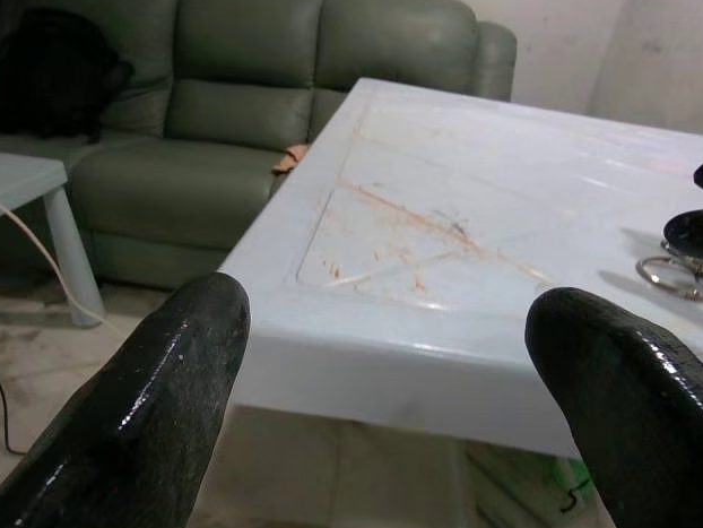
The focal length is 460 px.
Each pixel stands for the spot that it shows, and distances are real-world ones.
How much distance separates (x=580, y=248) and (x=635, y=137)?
53.8cm

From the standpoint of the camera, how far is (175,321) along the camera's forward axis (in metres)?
0.076

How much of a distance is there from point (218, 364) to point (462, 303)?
0.159 metres

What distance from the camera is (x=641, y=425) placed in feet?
0.217

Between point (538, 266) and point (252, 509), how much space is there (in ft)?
2.701

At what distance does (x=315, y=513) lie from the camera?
88.3cm

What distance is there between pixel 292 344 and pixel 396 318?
0.047 meters

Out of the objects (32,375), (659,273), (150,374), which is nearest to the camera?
(150,374)

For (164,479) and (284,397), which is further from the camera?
(284,397)

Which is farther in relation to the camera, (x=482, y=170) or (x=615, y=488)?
(x=482, y=170)

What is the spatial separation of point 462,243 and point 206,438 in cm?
22.5

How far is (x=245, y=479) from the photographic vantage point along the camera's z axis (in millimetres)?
932

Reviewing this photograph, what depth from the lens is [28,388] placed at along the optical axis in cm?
107.7

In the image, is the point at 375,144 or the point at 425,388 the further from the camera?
the point at 375,144

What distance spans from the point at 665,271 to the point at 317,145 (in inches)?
11.56

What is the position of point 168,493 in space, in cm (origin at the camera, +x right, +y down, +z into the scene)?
(-2.6, 3.3, 6.6)

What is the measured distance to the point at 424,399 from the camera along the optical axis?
201 millimetres

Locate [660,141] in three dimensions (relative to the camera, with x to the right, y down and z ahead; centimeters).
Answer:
(46.8, -18.5, 69.3)

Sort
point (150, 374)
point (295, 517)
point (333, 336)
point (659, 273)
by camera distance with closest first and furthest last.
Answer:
point (150, 374) → point (333, 336) → point (659, 273) → point (295, 517)

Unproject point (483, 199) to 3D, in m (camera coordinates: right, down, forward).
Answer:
(0.102, -0.050, 0.357)

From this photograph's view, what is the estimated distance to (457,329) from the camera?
0.667 feet

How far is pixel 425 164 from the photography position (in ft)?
1.389

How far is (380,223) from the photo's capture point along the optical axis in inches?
11.45
